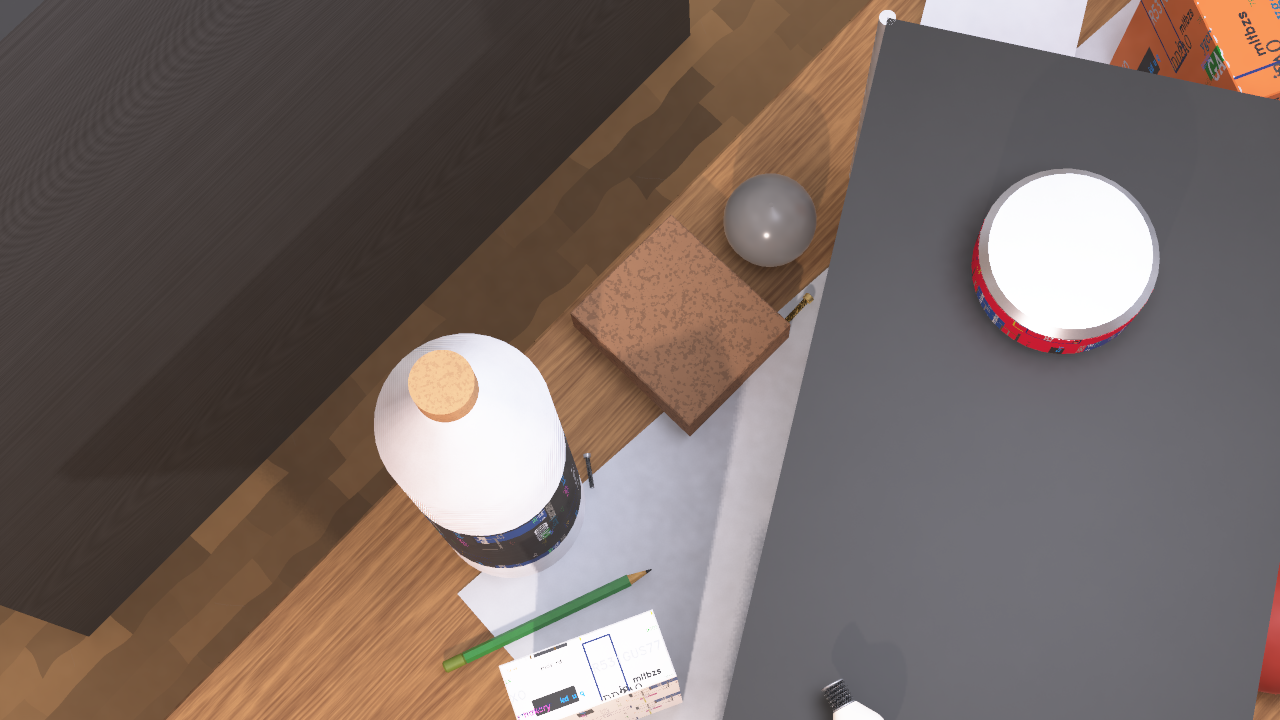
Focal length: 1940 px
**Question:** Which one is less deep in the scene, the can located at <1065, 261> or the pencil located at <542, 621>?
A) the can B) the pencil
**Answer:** A

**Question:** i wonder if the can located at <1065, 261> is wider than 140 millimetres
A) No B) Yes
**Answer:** A

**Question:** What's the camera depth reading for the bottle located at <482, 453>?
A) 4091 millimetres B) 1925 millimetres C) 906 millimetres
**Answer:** C

